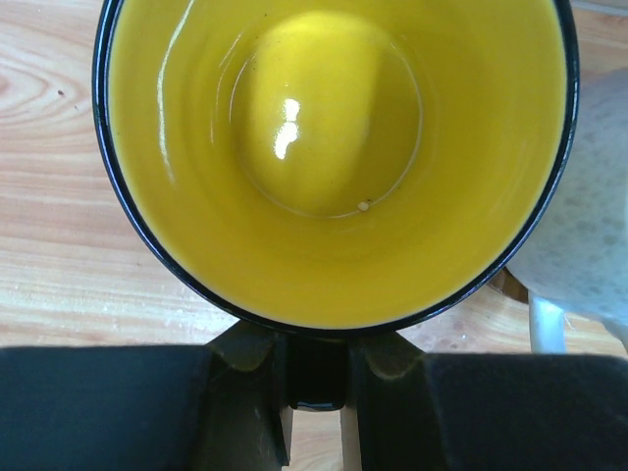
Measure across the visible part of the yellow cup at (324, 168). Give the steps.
Real span ≈ 9.8 cm
Edge pixels: (107, 168), (561, 168)
Span in pixels = 561 - 107 = 454 px
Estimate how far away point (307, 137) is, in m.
0.14
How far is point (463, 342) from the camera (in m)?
0.20
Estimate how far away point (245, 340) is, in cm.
8.3
